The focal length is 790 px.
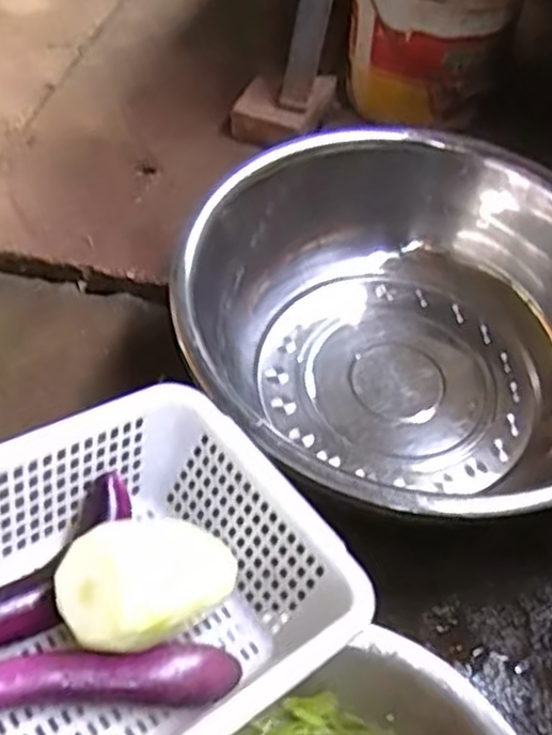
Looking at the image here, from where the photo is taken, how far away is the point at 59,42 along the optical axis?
1.306 m

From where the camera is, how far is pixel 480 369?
90.4 centimetres

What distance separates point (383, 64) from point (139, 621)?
89.5 centimetres

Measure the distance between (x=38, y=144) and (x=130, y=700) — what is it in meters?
0.880

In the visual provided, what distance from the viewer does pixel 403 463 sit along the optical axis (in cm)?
83.1

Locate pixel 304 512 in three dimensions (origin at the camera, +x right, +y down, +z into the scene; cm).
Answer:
(1.9, 9.5, 52.2)

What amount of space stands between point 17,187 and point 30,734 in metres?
0.761

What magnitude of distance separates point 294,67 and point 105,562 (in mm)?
832

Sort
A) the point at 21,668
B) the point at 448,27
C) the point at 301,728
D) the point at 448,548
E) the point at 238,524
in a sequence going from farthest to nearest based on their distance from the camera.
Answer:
the point at 448,27 → the point at 448,548 → the point at 301,728 → the point at 238,524 → the point at 21,668

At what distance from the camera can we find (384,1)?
3.404 ft

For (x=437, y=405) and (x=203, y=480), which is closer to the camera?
(x=203, y=480)

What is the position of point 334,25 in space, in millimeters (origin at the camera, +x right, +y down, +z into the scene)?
(86, -501, 1154)

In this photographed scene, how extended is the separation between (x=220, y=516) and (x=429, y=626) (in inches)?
11.00

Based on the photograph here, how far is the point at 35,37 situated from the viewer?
131.1 centimetres

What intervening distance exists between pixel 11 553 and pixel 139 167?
2.309 feet

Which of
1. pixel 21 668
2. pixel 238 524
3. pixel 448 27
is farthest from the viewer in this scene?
pixel 448 27

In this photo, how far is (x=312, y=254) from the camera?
2.971 ft

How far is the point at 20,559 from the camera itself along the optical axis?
1.743ft

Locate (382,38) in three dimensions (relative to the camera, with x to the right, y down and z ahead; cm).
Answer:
(14.5, -44.7, 107.3)

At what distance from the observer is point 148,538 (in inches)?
18.55

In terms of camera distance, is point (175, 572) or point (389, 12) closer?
point (175, 572)

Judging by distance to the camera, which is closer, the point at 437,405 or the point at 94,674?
the point at 94,674

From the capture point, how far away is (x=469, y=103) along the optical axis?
1146 millimetres
